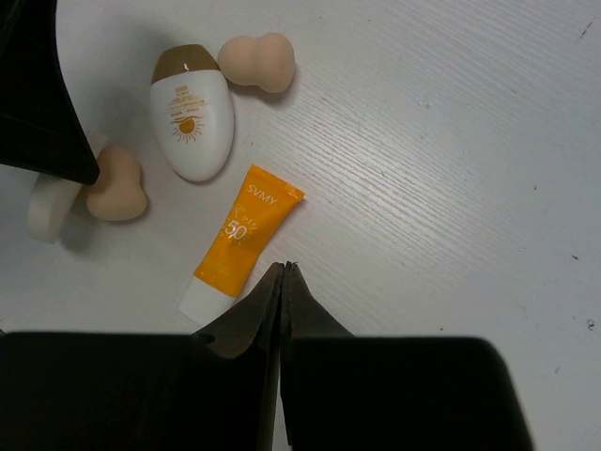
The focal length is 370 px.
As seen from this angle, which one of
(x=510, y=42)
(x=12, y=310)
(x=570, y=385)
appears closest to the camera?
(x=570, y=385)

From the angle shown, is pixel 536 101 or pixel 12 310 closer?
pixel 536 101

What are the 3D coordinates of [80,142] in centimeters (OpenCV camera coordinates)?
(-13.2, -5.3, 21.8)

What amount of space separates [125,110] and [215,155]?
0.318 feet

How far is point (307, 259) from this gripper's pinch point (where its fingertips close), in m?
0.12

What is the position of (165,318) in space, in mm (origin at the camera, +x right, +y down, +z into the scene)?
(-102, 66, 277)

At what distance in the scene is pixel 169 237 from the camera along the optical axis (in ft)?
0.92

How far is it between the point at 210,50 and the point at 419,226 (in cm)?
21.0

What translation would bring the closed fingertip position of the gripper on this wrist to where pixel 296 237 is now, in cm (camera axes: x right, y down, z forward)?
(0.3, -1.2, 11.7)

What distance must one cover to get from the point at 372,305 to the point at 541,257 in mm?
116

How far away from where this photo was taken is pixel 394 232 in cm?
25.7

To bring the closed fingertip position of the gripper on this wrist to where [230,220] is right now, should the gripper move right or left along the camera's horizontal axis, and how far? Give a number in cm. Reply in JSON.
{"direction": "left", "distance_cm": 4.1}

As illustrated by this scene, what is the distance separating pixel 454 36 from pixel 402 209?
0.13 m

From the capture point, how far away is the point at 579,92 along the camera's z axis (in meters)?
0.25

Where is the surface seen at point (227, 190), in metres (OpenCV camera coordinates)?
(-0.055, -0.031, 0.277)

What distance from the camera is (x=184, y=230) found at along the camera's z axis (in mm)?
280

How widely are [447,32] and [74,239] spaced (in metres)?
0.33

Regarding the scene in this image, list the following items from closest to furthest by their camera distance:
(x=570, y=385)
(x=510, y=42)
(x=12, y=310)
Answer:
1. (x=570, y=385)
2. (x=510, y=42)
3. (x=12, y=310)

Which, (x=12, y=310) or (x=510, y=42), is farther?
(x=12, y=310)

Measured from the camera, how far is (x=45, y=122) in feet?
0.65

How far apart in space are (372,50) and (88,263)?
273 millimetres

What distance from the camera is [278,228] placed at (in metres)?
0.27

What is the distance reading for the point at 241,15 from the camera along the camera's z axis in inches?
11.26

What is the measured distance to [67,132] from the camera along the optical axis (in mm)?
210

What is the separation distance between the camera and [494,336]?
0.794 feet

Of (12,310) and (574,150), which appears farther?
(12,310)

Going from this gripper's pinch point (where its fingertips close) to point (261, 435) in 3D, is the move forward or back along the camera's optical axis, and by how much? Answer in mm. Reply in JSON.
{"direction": "back", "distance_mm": 74}
